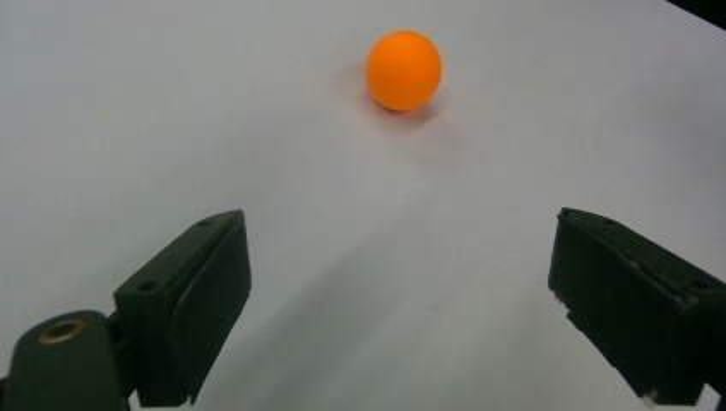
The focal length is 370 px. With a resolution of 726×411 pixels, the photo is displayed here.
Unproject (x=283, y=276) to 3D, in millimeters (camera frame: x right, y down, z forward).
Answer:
(-31, 27, 144)

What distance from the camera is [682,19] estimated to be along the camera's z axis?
0.338 m

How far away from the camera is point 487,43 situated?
26.1 centimetres

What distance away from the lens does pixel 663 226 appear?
0.194 metres

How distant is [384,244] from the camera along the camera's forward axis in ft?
0.523

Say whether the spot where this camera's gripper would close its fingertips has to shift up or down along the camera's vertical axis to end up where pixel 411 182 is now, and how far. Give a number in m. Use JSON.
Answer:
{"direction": "up", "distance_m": 0.019}

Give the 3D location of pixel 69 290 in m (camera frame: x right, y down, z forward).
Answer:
(-0.102, 0.029, 0.128)

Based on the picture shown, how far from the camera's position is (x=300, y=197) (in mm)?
165

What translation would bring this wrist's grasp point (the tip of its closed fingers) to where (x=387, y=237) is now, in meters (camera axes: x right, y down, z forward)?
(0.001, 0.006, 0.048)

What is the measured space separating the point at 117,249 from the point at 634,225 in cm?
23.8

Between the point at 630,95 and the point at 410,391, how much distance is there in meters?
0.256

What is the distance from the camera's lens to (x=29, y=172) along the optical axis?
0.489 feet

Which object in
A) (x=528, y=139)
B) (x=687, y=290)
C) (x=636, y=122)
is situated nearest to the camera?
(x=687, y=290)

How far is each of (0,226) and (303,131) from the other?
0.124m

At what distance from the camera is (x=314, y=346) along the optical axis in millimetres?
132

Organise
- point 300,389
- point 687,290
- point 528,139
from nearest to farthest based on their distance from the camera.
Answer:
point 687,290, point 300,389, point 528,139

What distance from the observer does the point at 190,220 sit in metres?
0.150

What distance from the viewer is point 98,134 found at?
6.47 inches

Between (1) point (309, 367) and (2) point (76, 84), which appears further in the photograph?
(2) point (76, 84)

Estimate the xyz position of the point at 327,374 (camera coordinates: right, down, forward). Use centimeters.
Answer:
(-1.2, 5.8, 12.8)

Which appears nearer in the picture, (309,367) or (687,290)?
(687,290)

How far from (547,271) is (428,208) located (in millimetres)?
60

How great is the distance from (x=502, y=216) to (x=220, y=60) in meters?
0.171

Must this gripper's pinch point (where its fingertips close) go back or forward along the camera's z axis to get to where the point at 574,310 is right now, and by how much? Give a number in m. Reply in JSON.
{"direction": "back", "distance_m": 0.040}

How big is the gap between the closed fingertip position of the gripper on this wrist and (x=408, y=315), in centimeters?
4.7

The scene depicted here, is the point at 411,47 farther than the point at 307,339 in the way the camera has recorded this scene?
Yes

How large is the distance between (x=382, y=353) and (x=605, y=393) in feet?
0.287
